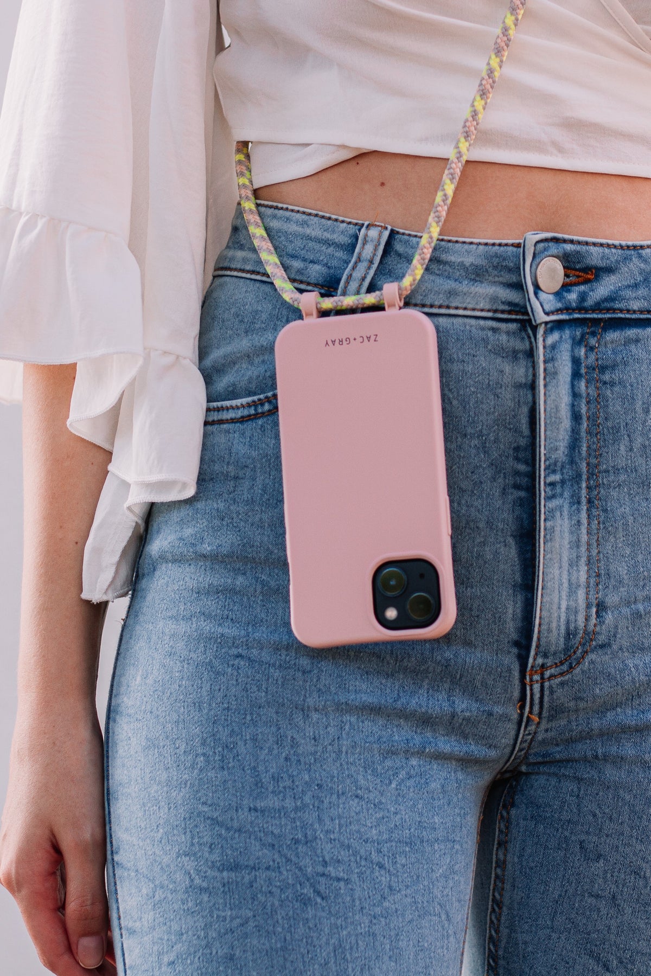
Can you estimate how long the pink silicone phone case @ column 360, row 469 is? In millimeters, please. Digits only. 152
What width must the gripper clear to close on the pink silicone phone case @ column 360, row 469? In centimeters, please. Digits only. 7.3
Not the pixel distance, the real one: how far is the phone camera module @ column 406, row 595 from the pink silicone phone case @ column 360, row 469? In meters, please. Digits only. 0.062
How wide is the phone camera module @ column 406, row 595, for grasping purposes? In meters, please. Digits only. 0.031
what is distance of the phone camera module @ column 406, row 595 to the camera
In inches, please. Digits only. 20.2
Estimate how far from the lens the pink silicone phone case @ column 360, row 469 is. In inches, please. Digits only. 20.8
